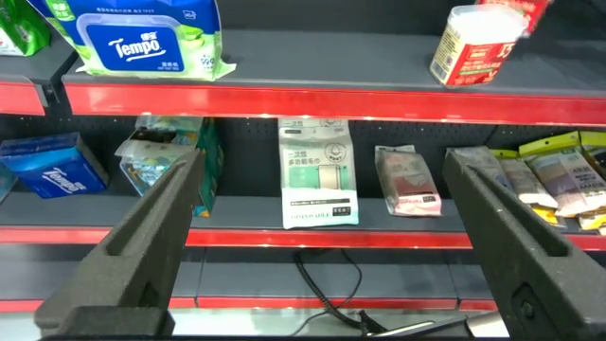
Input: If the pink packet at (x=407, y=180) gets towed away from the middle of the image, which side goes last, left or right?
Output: Left.
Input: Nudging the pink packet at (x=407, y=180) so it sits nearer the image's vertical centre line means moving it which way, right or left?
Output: Left.
